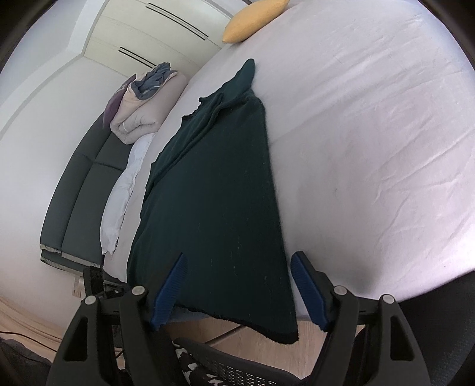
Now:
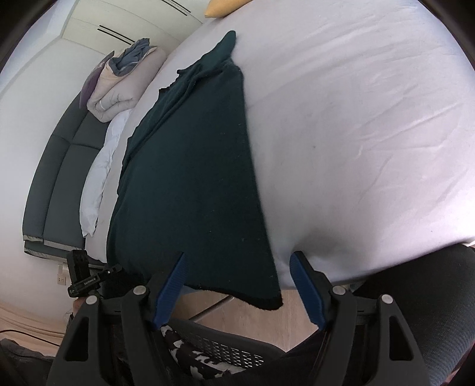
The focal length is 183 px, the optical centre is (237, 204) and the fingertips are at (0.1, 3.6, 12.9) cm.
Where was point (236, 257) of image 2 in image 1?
[260, 293]
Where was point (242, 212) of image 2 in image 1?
[267, 251]
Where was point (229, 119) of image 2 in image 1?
[253, 155]
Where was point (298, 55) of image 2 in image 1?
[317, 87]
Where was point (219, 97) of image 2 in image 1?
[243, 131]
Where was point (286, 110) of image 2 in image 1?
[307, 150]
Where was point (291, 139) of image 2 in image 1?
[314, 180]
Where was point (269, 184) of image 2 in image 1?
[293, 226]
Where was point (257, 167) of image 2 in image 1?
[281, 208]
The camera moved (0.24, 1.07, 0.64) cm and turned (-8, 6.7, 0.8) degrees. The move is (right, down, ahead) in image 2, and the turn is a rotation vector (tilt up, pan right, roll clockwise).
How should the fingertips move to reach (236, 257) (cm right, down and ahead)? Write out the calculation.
Match in image 1: (260, 293)
Lens distortion: small
Corrected for the turn = (260, 293) rotated by (8, -6.7, -0.8) degrees = (239, 263)
Disparity in y = 263 − 257 = 6 px, too small to triangulate
Depth ≈ 14.1 cm
Right of the camera = (x − centre x) × depth ÷ focal length = (236 − 237) × 14.1 ÷ 183 = -0.1 cm
Down from the camera = (y − centre y) × depth ÷ focal length = (257 − 204) × 14.1 ÷ 183 = 4.1 cm
From the fingertips = (right, down, depth) − fingertips = (-0.1, 4.1, 14.1) − (0.1, 3.6, 12.9) = (-0.2, 0.5, 1.2) cm
If I closed now, would that point be between the fingertips? maybe
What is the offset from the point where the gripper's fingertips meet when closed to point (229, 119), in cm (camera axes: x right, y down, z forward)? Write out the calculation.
Match in image 1: (253, 155)
Lens distortion: small
Corrected for the turn = (253, 155) rotated by (8, -6.7, -0.8) degrees = (231, 126)
Disparity in y = 126 − 119 = 7 px, too small to triangulate
Depth ≈ 17.7 cm
Right of the camera ≈ -0.8 cm
Down from the camera ≈ -9.0 cm
From the fingertips = (right, down, depth) − fingertips = (-0.8, -9.0, 17.7) − (0.1, 3.6, 12.9) = (-0.9, -12.6, 4.8) cm
If I closed now, would that point be between the fingertips? no
